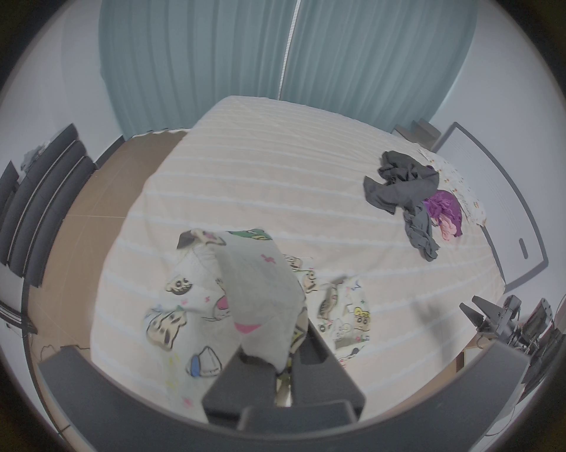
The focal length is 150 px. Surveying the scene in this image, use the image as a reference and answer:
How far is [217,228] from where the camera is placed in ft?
0.980

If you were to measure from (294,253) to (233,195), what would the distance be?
197 millimetres

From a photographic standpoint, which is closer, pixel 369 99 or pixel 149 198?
pixel 149 198

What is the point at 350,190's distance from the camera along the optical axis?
0.437 metres

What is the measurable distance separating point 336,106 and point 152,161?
1659mm

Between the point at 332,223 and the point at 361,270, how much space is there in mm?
127

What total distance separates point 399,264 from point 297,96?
4.571ft

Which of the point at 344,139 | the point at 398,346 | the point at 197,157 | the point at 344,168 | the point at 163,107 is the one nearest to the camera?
the point at 398,346

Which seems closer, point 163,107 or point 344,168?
point 344,168

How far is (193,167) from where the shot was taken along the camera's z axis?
388 millimetres

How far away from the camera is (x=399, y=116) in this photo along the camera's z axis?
44.98 inches

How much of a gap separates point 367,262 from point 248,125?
0.667 metres

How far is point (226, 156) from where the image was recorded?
0.430 m

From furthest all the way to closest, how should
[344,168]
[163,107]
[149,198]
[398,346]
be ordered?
[163,107] → [344,168] → [149,198] → [398,346]

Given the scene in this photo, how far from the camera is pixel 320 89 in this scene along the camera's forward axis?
0.977 metres

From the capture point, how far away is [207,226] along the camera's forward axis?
11.73 inches

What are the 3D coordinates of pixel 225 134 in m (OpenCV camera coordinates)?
(-0.216, -0.348, 0.508)

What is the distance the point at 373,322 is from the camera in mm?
242

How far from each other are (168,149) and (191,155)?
3.653ft

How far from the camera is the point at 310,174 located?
0.442 m

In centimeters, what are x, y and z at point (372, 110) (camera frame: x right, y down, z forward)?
(86.6, -110.5, 111.4)

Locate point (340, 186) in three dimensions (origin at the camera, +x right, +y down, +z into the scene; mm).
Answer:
(177, -121, 440)

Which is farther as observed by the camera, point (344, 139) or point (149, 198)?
point (344, 139)
